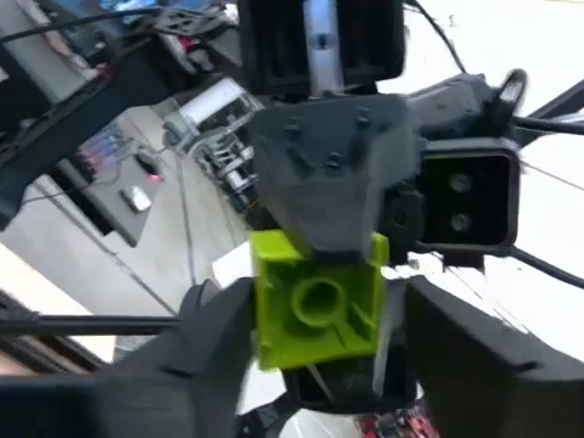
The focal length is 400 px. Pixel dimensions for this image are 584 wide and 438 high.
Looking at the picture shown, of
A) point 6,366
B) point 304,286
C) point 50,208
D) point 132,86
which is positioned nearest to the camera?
point 304,286

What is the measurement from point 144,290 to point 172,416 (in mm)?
2917

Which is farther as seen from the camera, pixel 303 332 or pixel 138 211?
pixel 138 211

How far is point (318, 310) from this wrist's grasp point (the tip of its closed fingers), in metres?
0.011

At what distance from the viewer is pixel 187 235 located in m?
4.261

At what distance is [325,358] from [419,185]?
10.7 cm

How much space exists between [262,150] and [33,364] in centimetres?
56.8

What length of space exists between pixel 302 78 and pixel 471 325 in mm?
115

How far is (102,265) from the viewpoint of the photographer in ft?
8.077

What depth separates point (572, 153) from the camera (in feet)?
9.523

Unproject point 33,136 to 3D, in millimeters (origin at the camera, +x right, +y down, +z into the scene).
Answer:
(-292, -93, 442)

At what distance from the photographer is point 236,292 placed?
0.094 meters

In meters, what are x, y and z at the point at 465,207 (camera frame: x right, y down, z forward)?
(0.078, -0.005, 0.176)

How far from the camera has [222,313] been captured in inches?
3.23

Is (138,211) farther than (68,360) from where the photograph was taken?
Yes

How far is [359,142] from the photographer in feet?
0.439

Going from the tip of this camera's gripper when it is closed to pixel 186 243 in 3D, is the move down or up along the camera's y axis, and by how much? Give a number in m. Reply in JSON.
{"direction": "down", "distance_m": 0.238}

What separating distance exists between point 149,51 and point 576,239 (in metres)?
3.537

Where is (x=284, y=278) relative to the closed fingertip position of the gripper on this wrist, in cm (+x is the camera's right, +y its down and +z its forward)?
(-1.2, -0.5, -1.1)

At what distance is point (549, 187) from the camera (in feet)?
10.141

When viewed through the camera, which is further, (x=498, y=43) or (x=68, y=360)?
(x=498, y=43)

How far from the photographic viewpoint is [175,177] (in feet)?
16.753

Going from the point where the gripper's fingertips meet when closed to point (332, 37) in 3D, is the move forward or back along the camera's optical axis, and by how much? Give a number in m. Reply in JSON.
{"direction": "forward", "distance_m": 0.039}

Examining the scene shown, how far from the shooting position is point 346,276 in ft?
0.323

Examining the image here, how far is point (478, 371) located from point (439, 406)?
0.020 meters

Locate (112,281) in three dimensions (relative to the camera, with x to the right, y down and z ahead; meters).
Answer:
(-1.118, 0.391, 2.442)

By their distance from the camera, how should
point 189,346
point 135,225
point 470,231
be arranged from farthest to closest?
point 135,225 → point 470,231 → point 189,346
